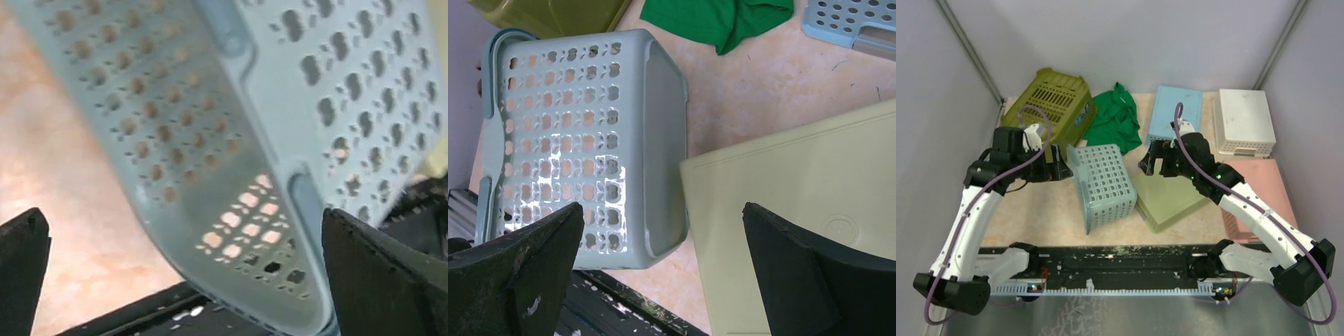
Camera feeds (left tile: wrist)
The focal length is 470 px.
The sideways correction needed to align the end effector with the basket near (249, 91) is 2.3 cm right.
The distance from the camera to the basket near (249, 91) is 17.4 cm.
